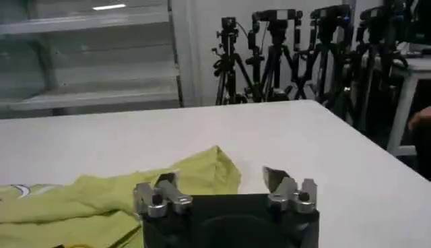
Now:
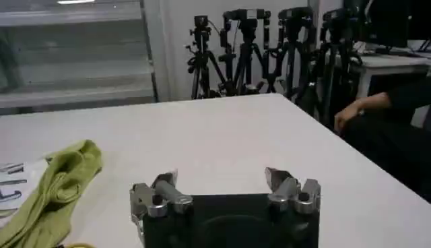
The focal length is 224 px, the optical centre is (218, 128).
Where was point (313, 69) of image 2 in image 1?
[347, 73]
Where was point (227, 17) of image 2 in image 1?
[256, 19]
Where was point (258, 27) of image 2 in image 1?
[288, 28]
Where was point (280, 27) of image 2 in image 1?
[312, 28]
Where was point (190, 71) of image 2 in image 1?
[216, 74]
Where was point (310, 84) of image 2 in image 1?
[345, 89]
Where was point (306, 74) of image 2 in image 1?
[340, 78]
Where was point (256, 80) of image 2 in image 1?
[285, 84]
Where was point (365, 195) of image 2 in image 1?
out of view
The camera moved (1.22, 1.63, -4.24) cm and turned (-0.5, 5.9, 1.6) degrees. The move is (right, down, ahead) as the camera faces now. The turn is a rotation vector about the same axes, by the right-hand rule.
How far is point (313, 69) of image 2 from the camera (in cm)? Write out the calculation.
Same point in image 1: (347, 73)
Lens distortion: small
Without the rotation = (347, 73) rotated by (0.5, -5.9, -1.6) degrees = (317, 71)
Shift in x = 317 - 313 = 4 px, too small to triangulate
Depth by eye ≈ 130.1 cm
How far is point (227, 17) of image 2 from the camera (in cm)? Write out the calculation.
Same point in image 1: (256, 19)
Lens distortion: small
Without the rotation = (256, 19) rotated by (0.5, -5.9, -1.6) degrees = (230, 17)
Shift in x = 230 - 227 = 3 px, too small to triangulate
Depth by eye ≈ 116.9 cm
